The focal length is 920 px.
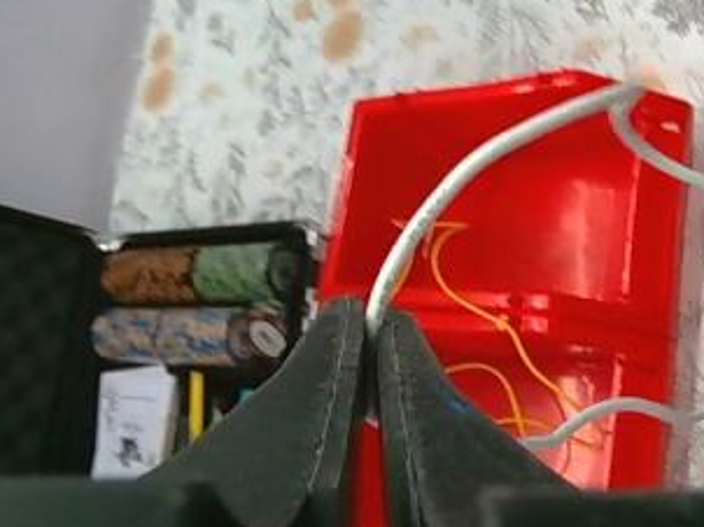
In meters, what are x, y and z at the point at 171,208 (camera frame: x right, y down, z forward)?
(-0.143, -0.044, 0.729)

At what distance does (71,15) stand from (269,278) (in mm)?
353

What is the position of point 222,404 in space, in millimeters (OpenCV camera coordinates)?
(-84, 91, 606)

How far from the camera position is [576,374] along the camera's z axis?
0.47 meters

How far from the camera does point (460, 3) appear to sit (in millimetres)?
595

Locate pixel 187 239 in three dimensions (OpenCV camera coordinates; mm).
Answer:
(-115, -18, 647)

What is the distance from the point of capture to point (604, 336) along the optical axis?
42.0 centimetres

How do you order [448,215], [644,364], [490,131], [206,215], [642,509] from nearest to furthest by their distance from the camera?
1. [642,509]
2. [644,364]
3. [490,131]
4. [448,215]
5. [206,215]

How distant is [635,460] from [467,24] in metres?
0.30

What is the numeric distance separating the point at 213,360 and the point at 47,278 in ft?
0.56

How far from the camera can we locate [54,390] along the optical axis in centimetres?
68.6

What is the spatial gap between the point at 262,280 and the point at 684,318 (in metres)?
0.26

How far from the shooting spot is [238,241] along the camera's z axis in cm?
61.6

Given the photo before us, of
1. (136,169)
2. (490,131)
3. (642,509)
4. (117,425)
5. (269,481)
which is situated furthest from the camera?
(136,169)

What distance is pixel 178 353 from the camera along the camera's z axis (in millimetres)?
619

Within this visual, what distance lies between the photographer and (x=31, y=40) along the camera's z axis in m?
0.75

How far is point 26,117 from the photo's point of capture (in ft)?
2.45

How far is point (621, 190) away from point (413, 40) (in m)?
0.20

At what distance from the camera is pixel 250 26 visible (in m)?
0.72

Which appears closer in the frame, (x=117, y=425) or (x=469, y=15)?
(x=469, y=15)

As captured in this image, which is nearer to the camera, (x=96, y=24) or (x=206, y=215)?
(x=206, y=215)

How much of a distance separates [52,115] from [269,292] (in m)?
0.30

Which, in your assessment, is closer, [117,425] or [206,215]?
[117,425]
